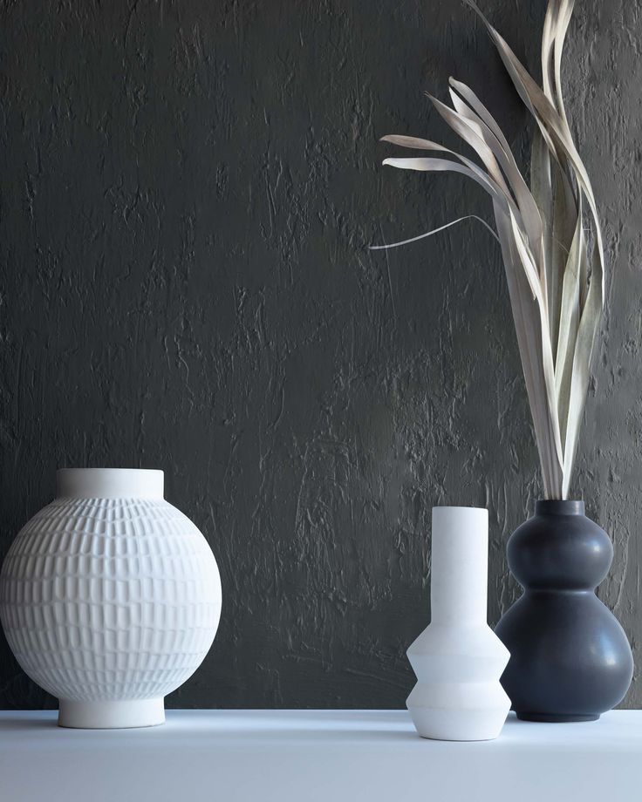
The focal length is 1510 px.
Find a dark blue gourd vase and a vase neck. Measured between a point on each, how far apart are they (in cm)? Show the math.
Dark blue gourd vase: at (563, 620), depth ≈ 165.6 cm
Vase neck: at (459, 566), depth ≈ 157.8 cm
Gap in the image plane ≈ 13.9 cm
Depth gap = 165.6 − 157.8 = 7.8 cm
Distance = √(gap in the image plane² + depth gap²) = √(13.9² + 7.8²) = 15.9 cm
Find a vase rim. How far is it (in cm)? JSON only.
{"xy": [109, 483], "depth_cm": 163.5}
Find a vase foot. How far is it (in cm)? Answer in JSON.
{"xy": [111, 714], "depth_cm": 159.7}
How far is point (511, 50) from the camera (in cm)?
187.3
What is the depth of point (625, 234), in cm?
189.0
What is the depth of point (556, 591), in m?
1.687
